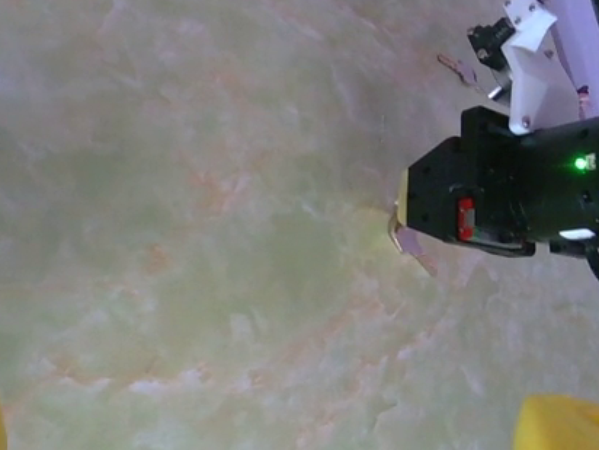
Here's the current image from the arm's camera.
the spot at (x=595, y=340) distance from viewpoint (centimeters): 54.5
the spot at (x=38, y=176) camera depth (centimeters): 23.6
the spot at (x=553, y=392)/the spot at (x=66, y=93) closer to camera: spot at (x=66, y=93)
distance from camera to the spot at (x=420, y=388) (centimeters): 36.6
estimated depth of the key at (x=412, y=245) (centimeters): 39.7
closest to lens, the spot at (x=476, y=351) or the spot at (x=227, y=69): spot at (x=227, y=69)
